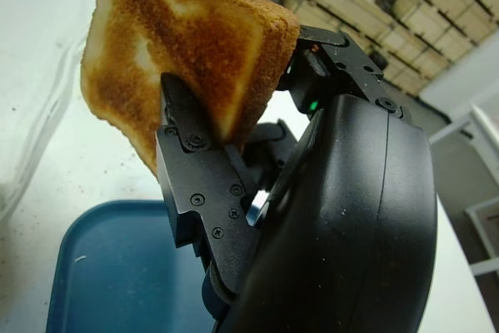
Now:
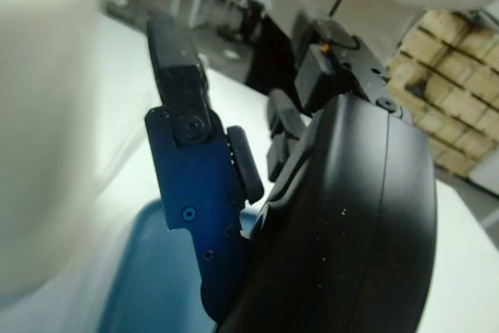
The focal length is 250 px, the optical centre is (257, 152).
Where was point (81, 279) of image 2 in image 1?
[18, 326]
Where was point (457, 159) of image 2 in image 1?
[412, 78]
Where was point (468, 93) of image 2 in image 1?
[435, 10]
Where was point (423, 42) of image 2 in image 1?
out of view
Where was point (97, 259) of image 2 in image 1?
[31, 298]
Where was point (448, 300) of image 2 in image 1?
hidden
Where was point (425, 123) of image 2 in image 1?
[389, 40]
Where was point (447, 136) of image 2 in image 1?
[408, 55]
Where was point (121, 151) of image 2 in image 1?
[34, 144]
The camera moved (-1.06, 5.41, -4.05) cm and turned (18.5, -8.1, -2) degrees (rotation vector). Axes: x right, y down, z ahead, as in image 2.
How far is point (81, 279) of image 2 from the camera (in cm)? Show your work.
In image 1: (18, 326)
Lens distortion: too large to triangulate
Estimated depth ≈ 15.3 cm
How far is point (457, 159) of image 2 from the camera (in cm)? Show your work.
In image 1: (412, 78)
Lens distortion: small
Corrected for the turn = (412, 78) rotated by (-18.5, 8.1, 2) degrees = (460, 164)
Disparity in y = 164 - 159 = 5 px, too small to triangulate
Estimated depth ≈ 250.6 cm
